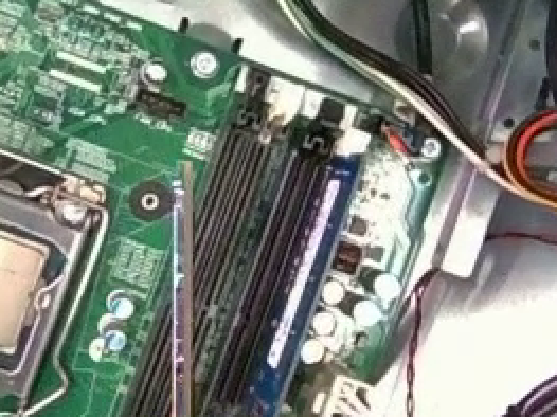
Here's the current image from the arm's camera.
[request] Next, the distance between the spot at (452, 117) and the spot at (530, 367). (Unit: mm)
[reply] roughly 93 millimetres
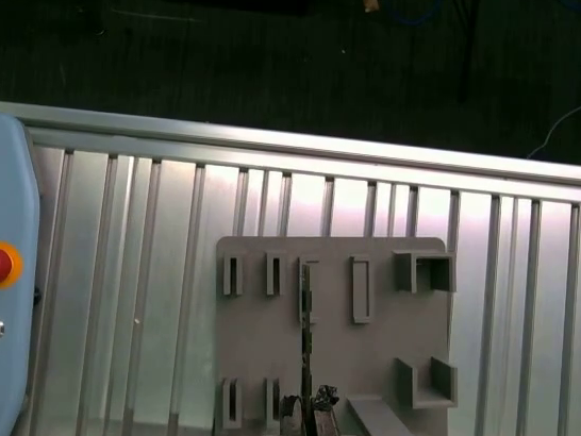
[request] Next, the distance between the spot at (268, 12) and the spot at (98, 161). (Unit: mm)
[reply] roughly 1007 millimetres
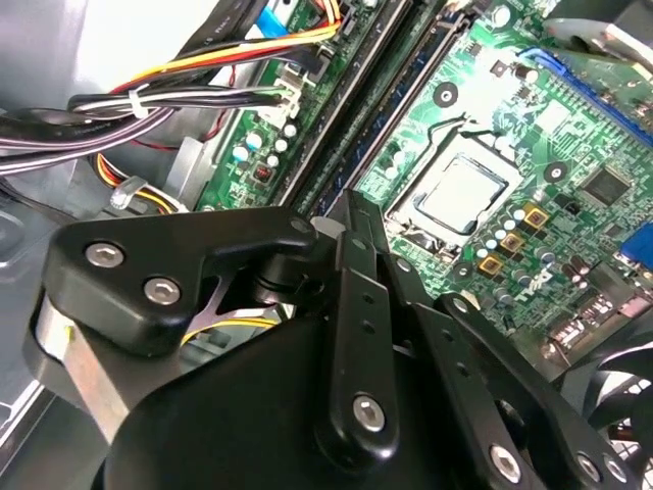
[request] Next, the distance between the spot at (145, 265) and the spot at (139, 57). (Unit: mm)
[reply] roughly 171 millimetres
